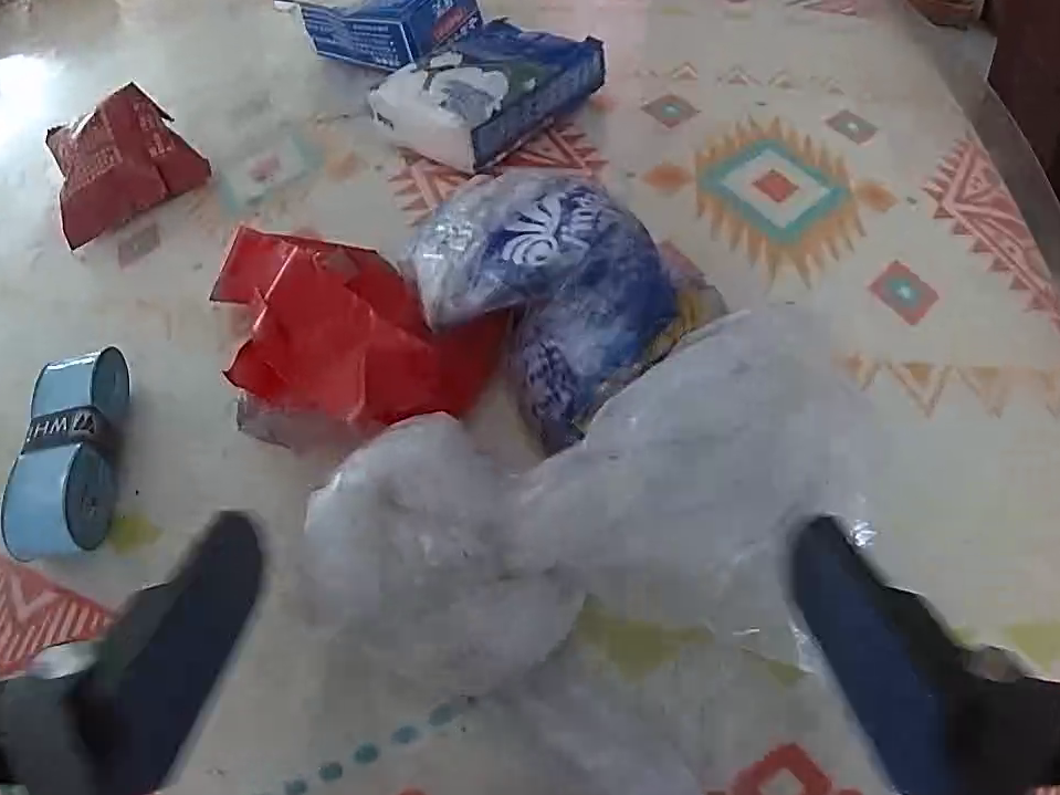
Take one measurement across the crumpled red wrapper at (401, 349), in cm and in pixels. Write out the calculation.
Physical size: about 6.5 cm
Endpoints: (249, 316), (498, 371)
Size in the image = sqrt((498 - 249)^2 + (371 - 316)^2) = 255 px
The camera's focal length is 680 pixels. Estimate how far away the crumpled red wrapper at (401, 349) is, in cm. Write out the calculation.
Depth = focal length * physical size / size in the image = 680 * 6.5 / 255 = 17.3 cm
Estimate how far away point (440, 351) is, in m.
0.156
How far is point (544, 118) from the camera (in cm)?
23.0
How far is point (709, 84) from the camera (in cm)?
25.8
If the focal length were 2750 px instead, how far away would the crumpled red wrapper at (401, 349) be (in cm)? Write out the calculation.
Depth = focal length * physical size / size in the image = 2750 * 6.5 / 255 = 70.1 cm
